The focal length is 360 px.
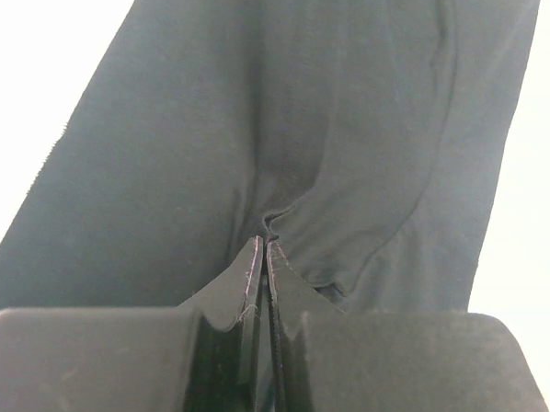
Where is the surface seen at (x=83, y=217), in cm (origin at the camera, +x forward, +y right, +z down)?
(15.4, -8.4, 0.5)

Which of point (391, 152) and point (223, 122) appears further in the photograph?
point (391, 152)

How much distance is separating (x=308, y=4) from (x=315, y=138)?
7.0 cm

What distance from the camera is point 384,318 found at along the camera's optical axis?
0.110 ft

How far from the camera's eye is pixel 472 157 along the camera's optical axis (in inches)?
9.14

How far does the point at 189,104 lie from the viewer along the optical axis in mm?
172

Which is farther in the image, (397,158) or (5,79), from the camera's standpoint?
(397,158)

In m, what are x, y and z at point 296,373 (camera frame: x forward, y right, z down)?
(0.041, 0.002, 0.019)

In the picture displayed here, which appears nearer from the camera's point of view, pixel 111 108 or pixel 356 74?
pixel 111 108

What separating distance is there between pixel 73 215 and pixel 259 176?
0.09 meters

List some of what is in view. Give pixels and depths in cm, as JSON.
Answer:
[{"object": "cloth", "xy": [282, 146], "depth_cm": 18.2}]

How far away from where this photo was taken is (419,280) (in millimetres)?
210

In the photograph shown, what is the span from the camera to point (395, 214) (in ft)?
0.67

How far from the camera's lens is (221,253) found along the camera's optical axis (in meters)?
0.17

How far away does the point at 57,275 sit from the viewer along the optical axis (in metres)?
0.15

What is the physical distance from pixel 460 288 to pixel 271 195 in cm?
13.8

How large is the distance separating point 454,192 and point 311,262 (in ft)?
0.35

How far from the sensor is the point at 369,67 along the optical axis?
0.20 m
